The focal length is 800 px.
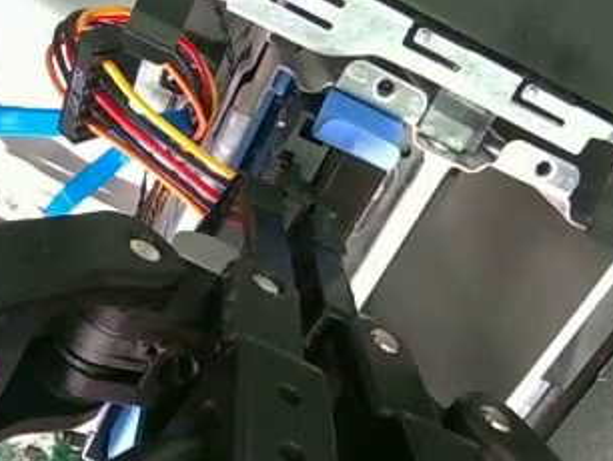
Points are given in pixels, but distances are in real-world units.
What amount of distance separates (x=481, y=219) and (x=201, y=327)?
16.8 cm

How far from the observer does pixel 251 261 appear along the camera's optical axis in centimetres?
12.6

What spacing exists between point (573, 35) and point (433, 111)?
29mm

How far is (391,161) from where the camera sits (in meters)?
0.158

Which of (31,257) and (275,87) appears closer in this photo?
(31,257)

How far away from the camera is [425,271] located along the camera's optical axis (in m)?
0.297

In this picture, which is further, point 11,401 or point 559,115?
point 559,115

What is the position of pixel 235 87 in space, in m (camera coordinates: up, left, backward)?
(0.036, 0.019, -0.205)

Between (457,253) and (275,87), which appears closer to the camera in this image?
(275,87)

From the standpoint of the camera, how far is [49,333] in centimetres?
10.7

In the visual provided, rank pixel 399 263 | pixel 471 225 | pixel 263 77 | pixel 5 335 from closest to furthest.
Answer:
pixel 5 335, pixel 263 77, pixel 471 225, pixel 399 263

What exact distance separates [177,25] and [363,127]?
0.133ft

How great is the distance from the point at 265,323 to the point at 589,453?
0.096 meters

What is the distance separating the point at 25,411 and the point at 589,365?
0.375ft

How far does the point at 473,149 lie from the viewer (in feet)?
0.525

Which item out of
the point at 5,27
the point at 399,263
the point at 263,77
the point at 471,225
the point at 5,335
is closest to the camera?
the point at 5,335

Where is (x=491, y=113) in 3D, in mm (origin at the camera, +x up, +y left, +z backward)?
(22, -35, -157)

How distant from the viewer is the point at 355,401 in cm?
11.6

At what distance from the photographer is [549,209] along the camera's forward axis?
0.723 feet

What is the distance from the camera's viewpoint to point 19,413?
0.345ft

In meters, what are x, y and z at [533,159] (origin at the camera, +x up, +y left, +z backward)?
(0.014, -0.044, -0.161)

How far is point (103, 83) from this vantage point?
6.17 inches
